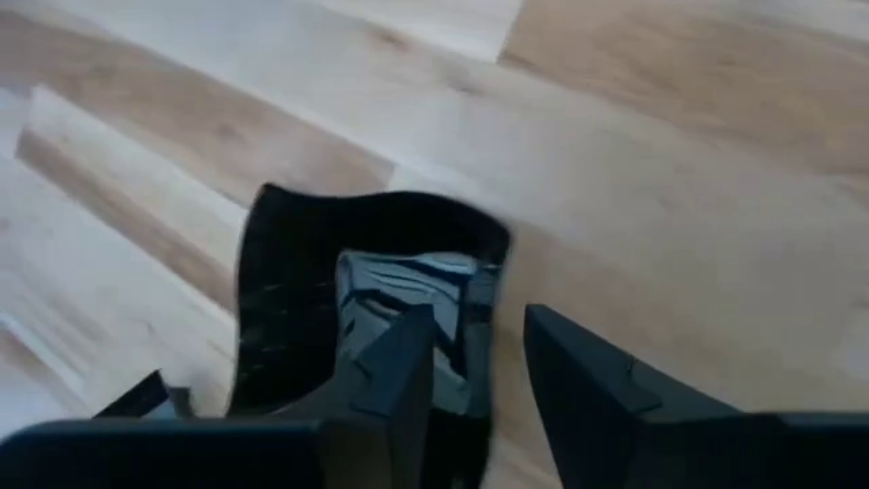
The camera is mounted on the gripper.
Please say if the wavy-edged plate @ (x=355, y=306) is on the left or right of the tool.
left

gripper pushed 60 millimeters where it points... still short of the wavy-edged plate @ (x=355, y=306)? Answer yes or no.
no

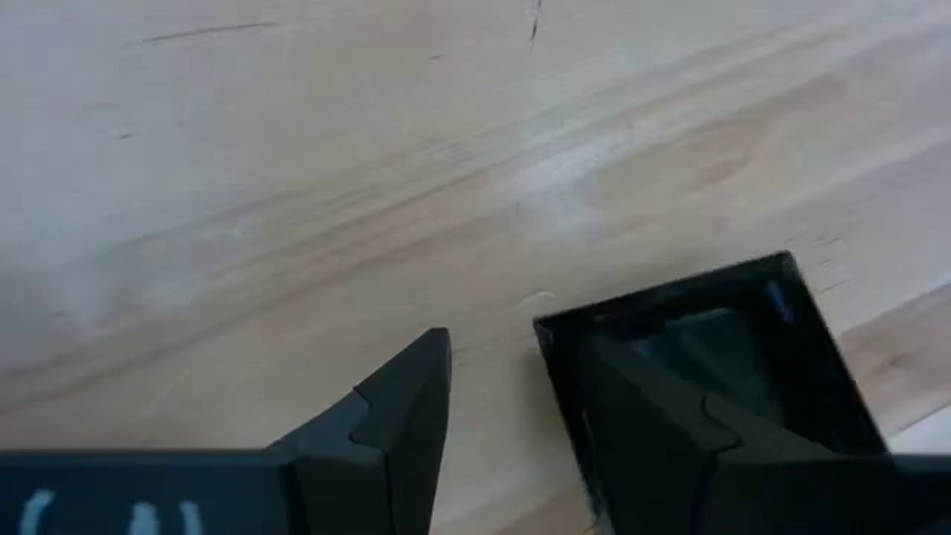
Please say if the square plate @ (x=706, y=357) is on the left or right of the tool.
right

